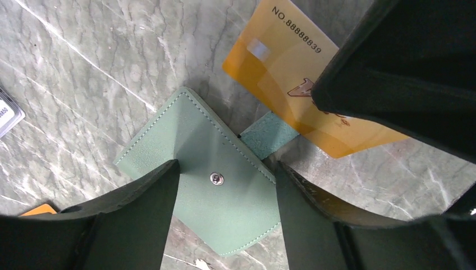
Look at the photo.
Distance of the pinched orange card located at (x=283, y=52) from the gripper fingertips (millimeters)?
73 millimeters

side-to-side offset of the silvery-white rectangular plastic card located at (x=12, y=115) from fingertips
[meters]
Left: 0.146 meters

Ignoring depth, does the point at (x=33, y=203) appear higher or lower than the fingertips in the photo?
Lower

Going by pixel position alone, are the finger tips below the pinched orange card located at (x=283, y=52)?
Yes

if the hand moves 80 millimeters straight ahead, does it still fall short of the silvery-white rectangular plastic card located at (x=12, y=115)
No

